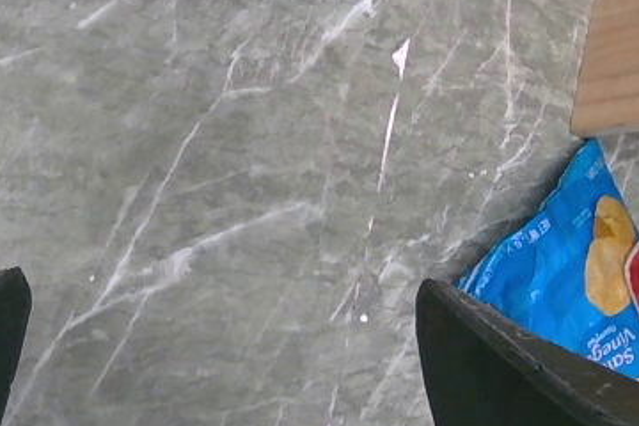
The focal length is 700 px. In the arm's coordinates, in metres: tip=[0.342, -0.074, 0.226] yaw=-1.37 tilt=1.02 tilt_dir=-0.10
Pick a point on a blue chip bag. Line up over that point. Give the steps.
Blue chip bag: pixel (574, 276)
Spot straight below the gripper: (46, 269)
Gap right in the image ≈ 0.314 m
Gap up in the image ≈ -0.001 m
Image right, in the arm's axes = (cos(yaw), sin(yaw)) = (cos(-1.37), sin(-1.37)) = (0.199, -0.980)
Image up, in the arm's axes = (-sin(yaw), cos(yaw)) = (0.980, 0.199)
Move = gap right × image right + gap up × image up = 0.314 × (0.199, -0.980) + (-0.001) × (0.980, 0.199) = (0.062, -0.308) m
New position = tip + move = (0.342, -0.074) + (0.062, -0.308) = (0.404, -0.382) m
Length of the move = √(0.062² + (-0.308)²) = 0.314 m
Lined up before moving (within 0.02 m)? 0.314 ≥ 0.02, so no
